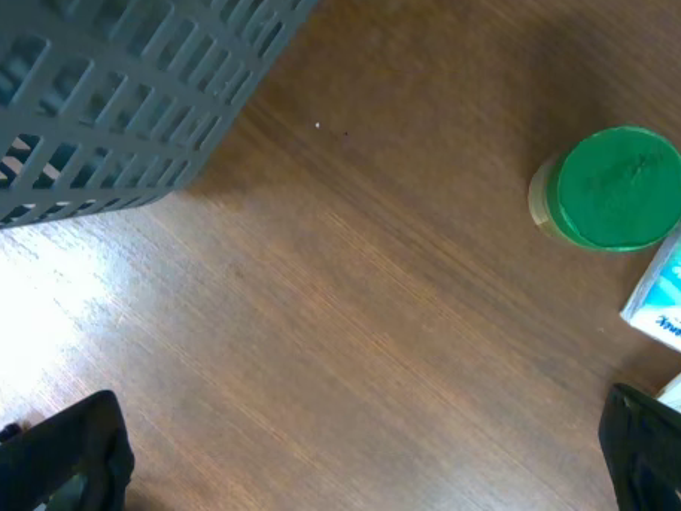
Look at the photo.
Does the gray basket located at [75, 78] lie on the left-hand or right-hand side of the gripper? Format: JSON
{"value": "left"}
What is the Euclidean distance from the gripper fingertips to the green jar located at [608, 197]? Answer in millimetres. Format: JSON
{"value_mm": 211}
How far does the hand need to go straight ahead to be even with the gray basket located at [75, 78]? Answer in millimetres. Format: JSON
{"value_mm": 124}
